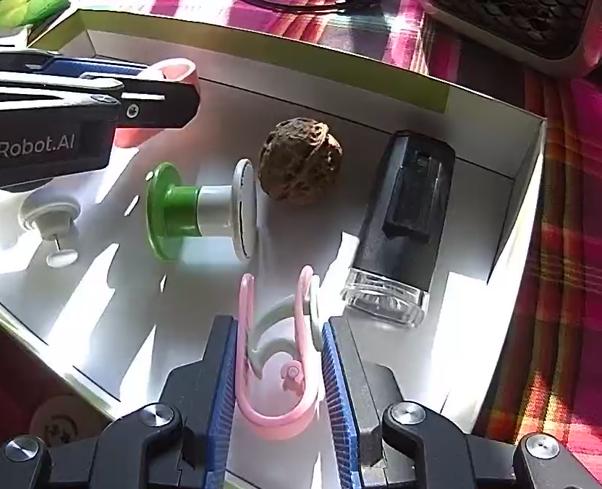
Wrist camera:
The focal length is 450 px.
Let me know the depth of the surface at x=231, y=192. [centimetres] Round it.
13cm

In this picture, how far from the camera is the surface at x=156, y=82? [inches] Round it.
6in

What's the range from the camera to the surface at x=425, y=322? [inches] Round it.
5in

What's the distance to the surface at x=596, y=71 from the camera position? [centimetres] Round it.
20cm

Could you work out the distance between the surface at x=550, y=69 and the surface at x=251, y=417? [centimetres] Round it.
21cm

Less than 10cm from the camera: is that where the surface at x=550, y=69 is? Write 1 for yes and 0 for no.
0

